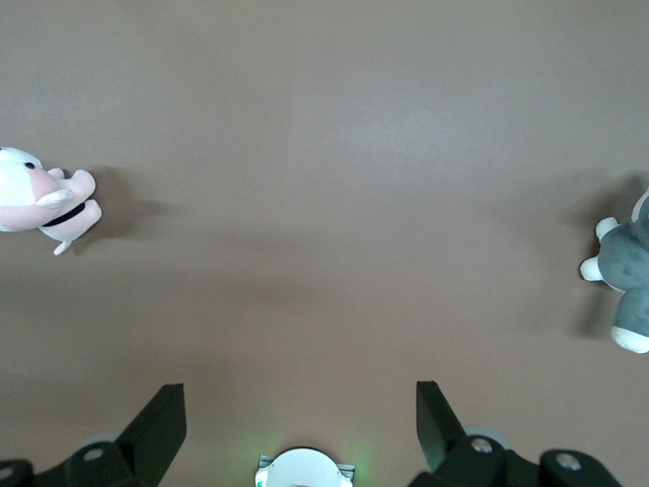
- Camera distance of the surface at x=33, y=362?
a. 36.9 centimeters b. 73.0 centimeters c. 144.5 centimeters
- b. 73.0 centimeters
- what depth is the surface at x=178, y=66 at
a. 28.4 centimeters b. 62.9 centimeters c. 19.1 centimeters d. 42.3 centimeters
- b. 62.9 centimeters
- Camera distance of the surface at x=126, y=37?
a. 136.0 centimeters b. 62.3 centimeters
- b. 62.3 centimeters
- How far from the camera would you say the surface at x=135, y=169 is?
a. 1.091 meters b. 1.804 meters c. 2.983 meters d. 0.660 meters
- d. 0.660 meters
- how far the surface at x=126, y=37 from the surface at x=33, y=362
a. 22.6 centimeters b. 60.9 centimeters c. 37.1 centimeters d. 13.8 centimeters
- b. 60.9 centimeters
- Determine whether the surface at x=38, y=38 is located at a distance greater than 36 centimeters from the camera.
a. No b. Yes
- b. Yes
